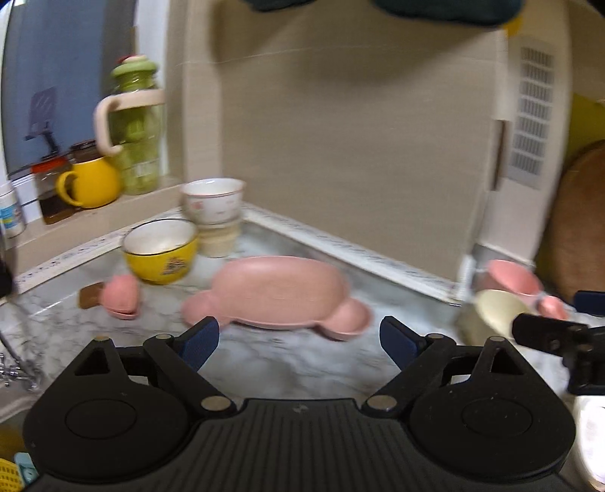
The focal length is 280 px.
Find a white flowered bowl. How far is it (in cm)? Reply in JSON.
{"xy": [213, 202], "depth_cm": 43.9}
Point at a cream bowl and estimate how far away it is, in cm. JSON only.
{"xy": [495, 309], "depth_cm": 35.4}
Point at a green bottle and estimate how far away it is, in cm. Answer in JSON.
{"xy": [136, 125], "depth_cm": 40.0}
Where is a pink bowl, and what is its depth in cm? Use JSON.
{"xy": [512, 278], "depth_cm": 42.9}
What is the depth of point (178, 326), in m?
0.350
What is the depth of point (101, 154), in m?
0.361
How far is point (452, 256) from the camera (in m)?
0.331
